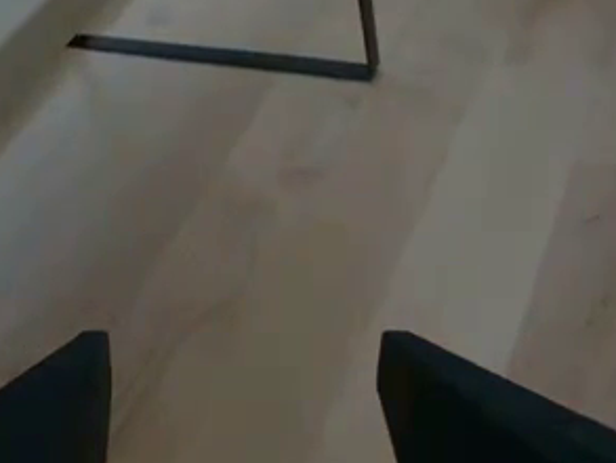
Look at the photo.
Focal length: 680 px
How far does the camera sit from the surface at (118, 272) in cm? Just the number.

28.7

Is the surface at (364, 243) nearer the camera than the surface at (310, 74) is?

yes

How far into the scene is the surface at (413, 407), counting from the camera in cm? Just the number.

9.6

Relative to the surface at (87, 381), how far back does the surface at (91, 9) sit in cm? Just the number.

7.6

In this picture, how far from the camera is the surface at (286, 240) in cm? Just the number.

28.4

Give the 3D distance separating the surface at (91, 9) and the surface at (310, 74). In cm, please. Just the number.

19.9

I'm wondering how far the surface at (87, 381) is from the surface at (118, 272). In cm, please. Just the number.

21.0

